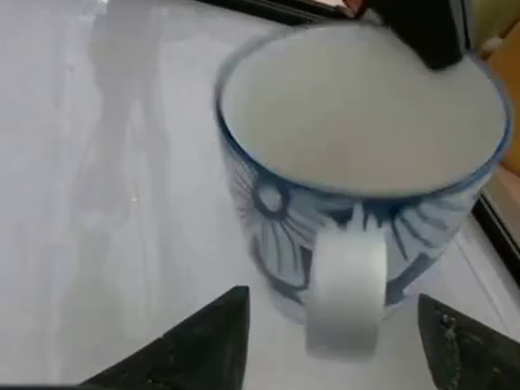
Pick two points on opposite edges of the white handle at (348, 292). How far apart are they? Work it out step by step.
True size: about 1.8 cm
Edge pixels: (309, 289), (383, 296)
Size in pixels = sqrt((383 - 309)^2 + (296 - 289)^2) = 74 px
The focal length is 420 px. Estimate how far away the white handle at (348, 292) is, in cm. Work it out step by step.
Depth = focal length * true size / size in pixels = 420 * 1.8 / 74 = 10.2 cm
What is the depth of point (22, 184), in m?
0.28
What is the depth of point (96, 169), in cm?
31.5
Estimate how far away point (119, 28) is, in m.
0.43
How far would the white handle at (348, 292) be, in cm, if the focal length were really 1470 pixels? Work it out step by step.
Depth = focal length * true size / size in pixels = 1470 * 1.8 / 74 = 35.8 cm
